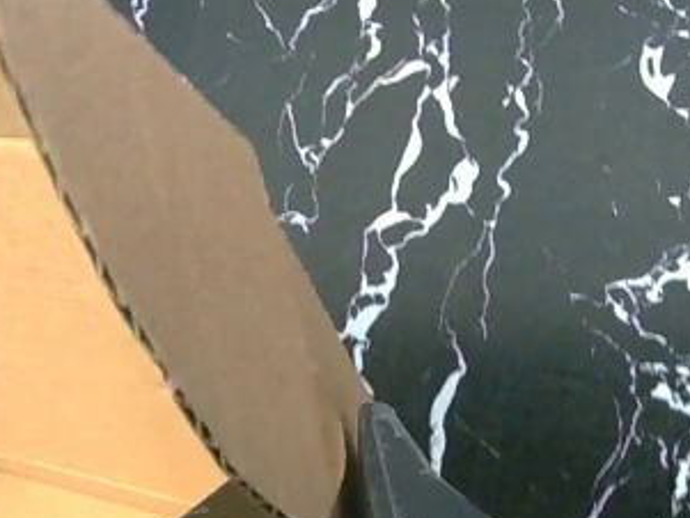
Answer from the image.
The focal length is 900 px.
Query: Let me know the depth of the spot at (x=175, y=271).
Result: 0.085 metres
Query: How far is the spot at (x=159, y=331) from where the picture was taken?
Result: 0.079 metres
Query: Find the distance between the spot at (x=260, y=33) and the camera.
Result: 0.451 metres
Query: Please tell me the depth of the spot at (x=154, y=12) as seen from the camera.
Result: 0.483 metres
